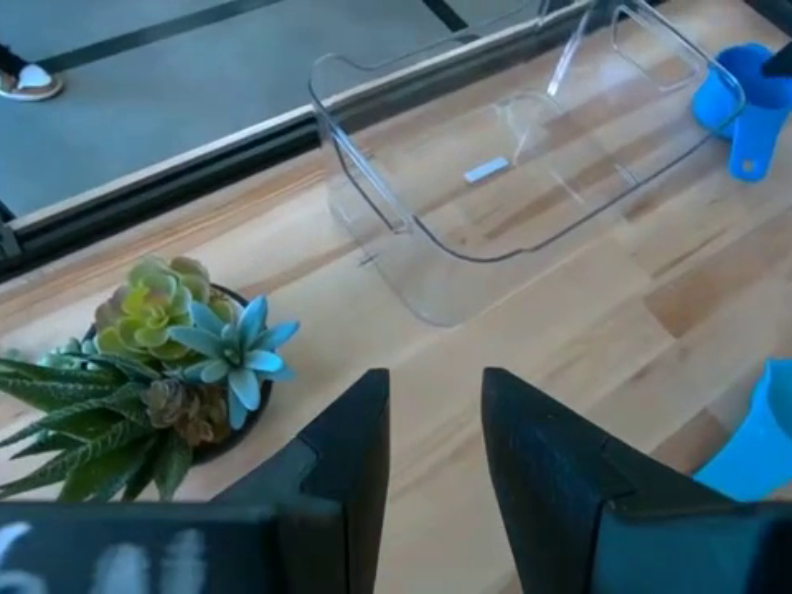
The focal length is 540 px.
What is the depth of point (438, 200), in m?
0.414
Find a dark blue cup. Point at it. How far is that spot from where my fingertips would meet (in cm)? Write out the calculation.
Where the fingertips would meet: pixel (442, 395), depth ~ 11.0 cm
Dark blue cup: pixel (773, 91), depth ~ 46.8 cm
Forward = object depth - fingertip depth = 46.8 - 11.0 = 35.8 cm
Right of the fingertips ~ 32.6 cm
Down from the fingertips ~ -20.5 cm
Distance = sqrt(forward**2 + right**2 + down**2) = sqrt(35.8**2 + 32.6**2 + (-20.5)**2) = 52.6 cm
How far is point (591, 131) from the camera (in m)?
0.466
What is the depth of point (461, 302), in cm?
37.5
